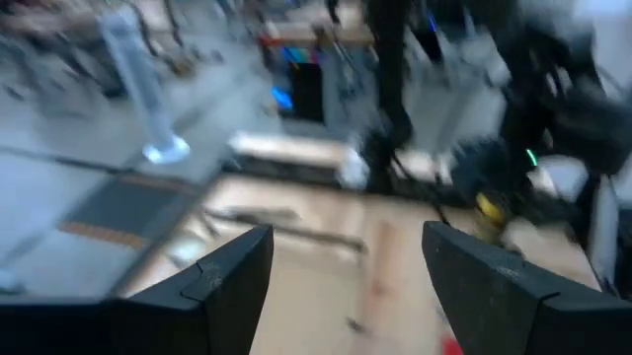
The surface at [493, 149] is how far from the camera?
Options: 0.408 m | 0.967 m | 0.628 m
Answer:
0.408 m
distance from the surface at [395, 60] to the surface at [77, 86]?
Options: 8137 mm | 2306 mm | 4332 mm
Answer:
4332 mm
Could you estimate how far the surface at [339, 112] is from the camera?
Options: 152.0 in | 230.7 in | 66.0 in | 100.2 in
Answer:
100.2 in
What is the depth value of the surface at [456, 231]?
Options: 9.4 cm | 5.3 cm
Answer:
9.4 cm
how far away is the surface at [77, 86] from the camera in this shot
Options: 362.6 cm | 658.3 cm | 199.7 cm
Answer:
362.6 cm
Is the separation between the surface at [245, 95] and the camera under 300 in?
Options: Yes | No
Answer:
Yes
